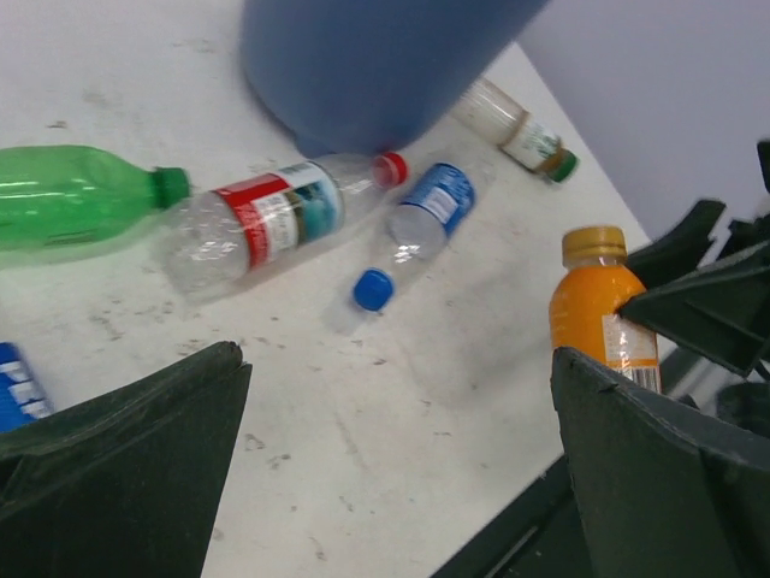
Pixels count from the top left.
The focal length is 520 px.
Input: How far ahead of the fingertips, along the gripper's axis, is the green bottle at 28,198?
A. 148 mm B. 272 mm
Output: A. 148 mm
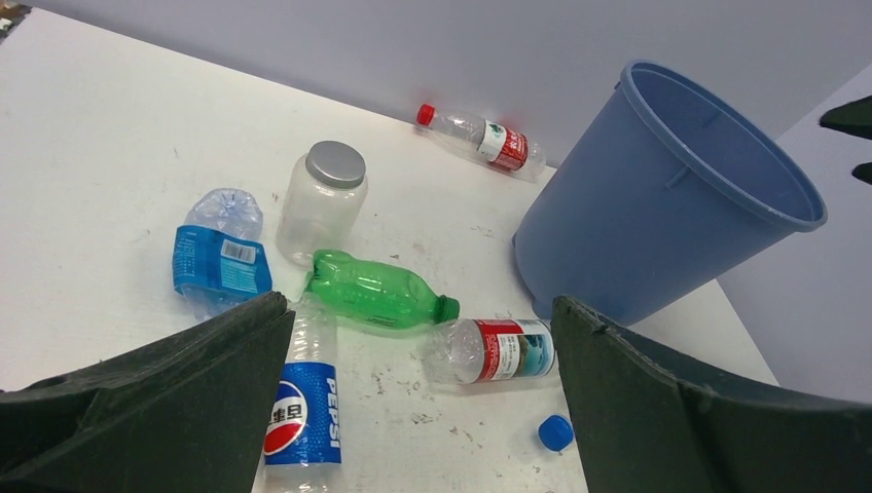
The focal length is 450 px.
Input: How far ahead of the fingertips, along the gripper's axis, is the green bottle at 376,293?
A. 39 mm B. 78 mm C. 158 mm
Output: C. 158 mm
